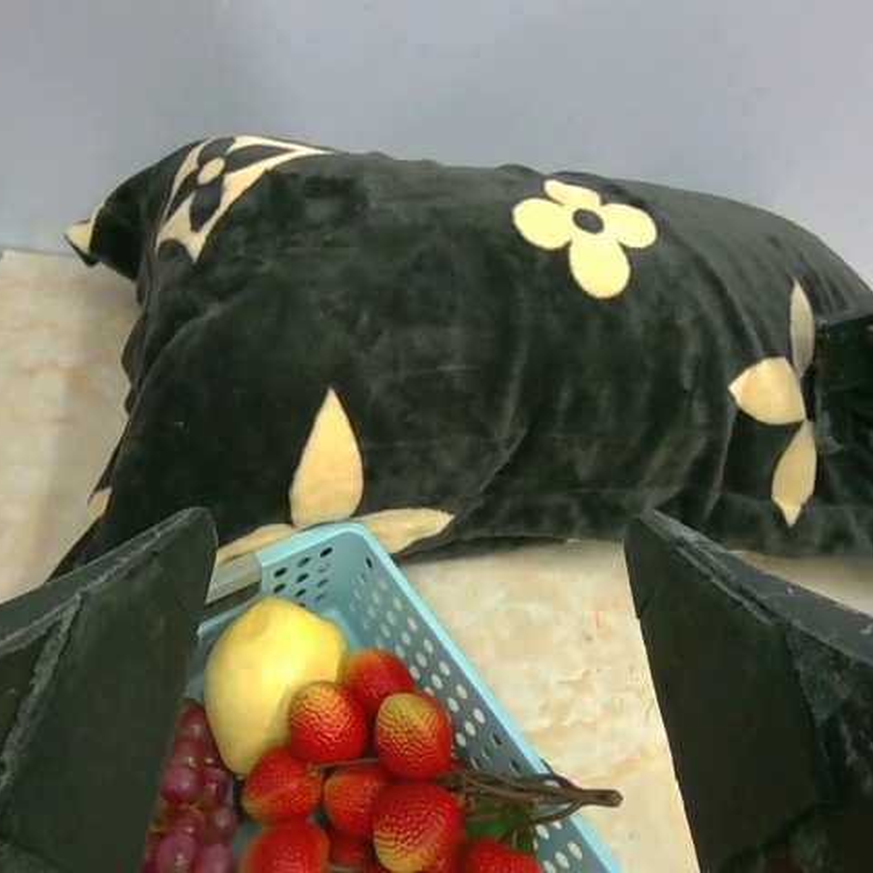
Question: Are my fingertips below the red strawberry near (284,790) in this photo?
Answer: no

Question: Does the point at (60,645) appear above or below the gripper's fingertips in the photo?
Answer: below

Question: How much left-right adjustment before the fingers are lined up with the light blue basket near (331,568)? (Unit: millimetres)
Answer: 53 millimetres to the left

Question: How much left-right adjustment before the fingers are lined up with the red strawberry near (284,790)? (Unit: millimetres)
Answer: 62 millimetres to the left

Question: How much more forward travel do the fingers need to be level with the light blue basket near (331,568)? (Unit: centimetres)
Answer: 13.2 centimetres

